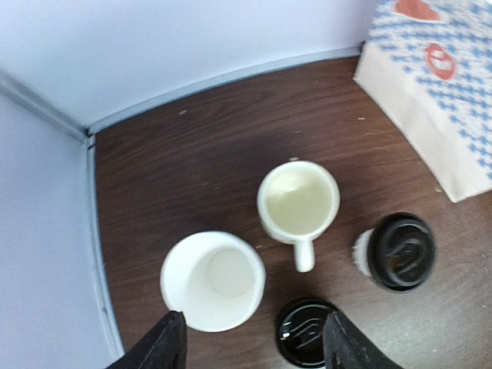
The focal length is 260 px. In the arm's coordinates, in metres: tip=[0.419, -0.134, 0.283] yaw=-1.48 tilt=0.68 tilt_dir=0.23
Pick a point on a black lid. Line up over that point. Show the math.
Black lid: pixel (402, 245)
Where the gripper would land: (277, 275)
Offset right in the picture ≈ 0.135 m
Offset up in the picture ≈ 0.033 m
Picture right, in the arm's axes = (cos(yaw), sin(yaw)) = (cos(-1.48), sin(-1.48)) = (0.091, -0.996)
Picture up, in the arm's axes = (-sin(yaw), cos(yaw)) = (0.996, 0.091)
Move = offset right × picture right + offset up × picture up = 0.135 × (0.091, -0.996) + 0.033 × (0.996, 0.091) = (0.045, -0.131) m
Target = tip + move = (0.419, -0.134) + (0.045, -0.131) = (0.464, -0.265) m
Distance to move = √(0.045² + (-0.131)²) = 0.139 m
Already lined up (within 0.02 m)? 0.139 ≥ 0.02, so no
